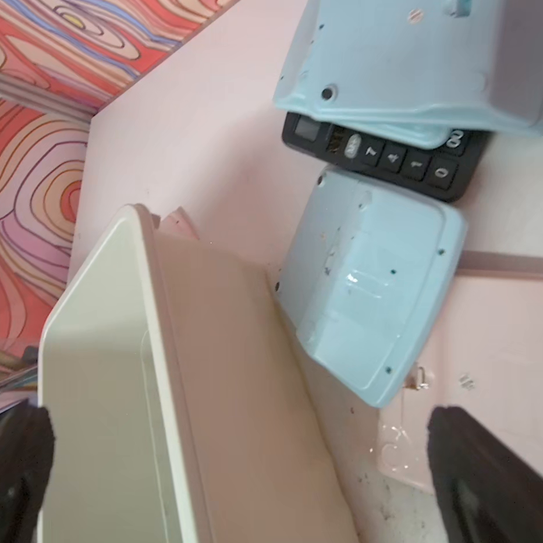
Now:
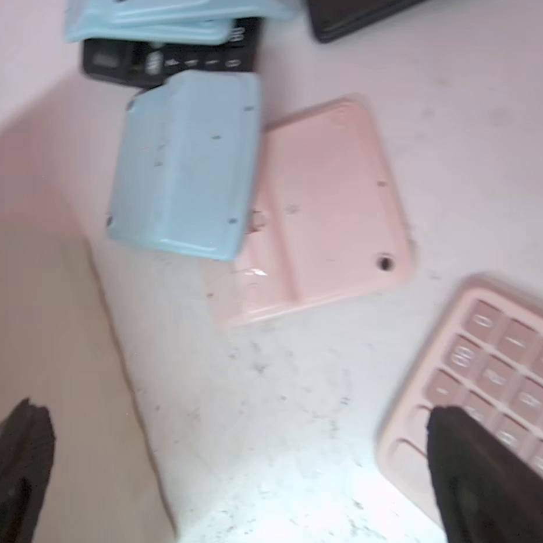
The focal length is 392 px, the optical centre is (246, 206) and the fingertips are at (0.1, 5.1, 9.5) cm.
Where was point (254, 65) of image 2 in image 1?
[469, 183]
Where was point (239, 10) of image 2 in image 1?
[462, 123]
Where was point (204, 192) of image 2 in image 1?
[366, 327]
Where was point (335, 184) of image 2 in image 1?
[537, 381]
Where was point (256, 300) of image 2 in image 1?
[391, 462]
